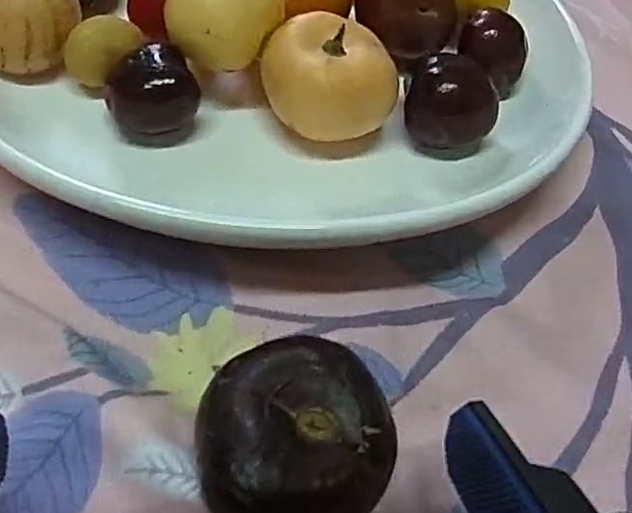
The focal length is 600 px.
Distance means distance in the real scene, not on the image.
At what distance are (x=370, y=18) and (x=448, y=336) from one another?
12.0 cm

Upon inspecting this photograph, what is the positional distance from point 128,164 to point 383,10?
108mm

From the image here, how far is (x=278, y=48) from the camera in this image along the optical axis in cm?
17.9

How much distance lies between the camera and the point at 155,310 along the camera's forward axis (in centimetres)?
15.5

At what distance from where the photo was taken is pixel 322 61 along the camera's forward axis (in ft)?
0.581

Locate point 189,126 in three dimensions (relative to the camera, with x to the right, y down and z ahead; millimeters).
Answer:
(-41, -43, 192)

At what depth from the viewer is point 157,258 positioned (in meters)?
0.164

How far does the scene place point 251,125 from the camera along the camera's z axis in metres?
0.198

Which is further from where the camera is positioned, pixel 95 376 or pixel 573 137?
pixel 573 137

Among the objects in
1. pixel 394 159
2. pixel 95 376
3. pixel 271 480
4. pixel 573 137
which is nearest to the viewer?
pixel 271 480

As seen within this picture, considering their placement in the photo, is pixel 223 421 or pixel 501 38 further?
pixel 501 38

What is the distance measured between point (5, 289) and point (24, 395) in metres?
0.034

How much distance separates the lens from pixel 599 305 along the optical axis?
18.0 cm

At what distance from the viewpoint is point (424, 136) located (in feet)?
0.628

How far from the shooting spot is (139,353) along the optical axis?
14.8 centimetres

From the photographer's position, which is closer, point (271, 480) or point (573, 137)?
point (271, 480)

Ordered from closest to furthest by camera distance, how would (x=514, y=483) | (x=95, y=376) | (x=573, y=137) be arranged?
1. (x=514, y=483)
2. (x=95, y=376)
3. (x=573, y=137)

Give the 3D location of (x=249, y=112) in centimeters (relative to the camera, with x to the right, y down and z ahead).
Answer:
(-2.2, -5.0, 20.1)

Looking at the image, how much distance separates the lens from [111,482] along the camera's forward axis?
0.124 meters

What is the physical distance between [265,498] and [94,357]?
2.31 inches

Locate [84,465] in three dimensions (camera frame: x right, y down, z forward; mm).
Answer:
(-52, 49, 125)

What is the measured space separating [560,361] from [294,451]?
0.299 ft

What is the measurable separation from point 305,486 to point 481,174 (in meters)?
0.119
